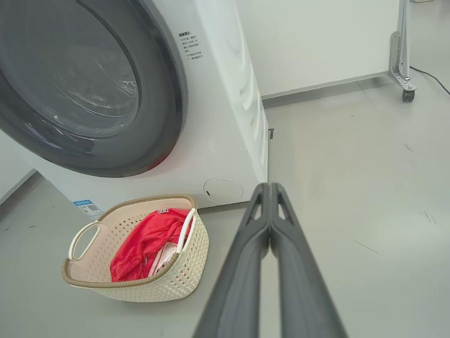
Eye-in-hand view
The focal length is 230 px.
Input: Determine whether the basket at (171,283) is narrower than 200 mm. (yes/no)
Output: no
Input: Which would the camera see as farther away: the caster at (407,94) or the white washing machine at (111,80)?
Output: the caster
